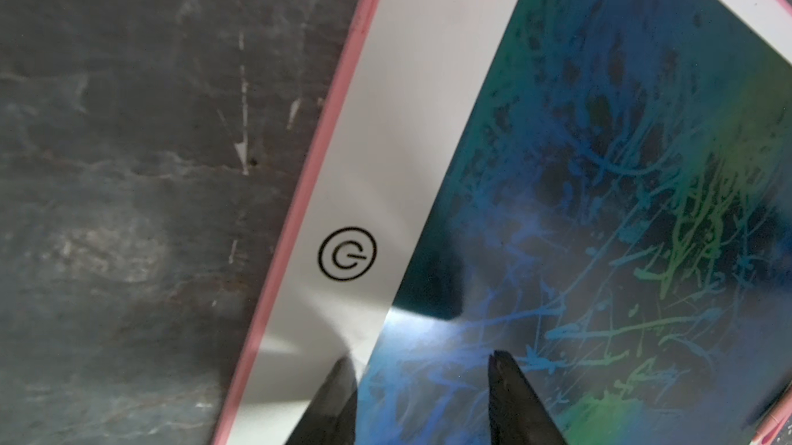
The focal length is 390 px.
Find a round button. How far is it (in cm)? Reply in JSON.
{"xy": [348, 250], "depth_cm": 8.7}
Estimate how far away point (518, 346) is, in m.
0.12
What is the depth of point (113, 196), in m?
0.07
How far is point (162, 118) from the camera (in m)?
0.07
